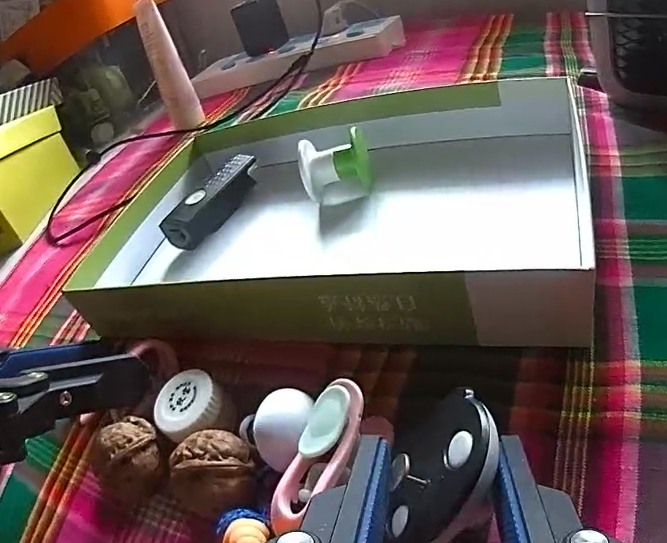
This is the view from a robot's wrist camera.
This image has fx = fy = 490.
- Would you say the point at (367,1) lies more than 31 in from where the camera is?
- No
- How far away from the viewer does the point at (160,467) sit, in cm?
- 16 cm
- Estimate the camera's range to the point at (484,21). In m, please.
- 0.46 m
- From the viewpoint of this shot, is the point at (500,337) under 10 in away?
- Yes
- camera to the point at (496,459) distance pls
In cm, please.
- 10 cm
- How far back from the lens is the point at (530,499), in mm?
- 79 mm
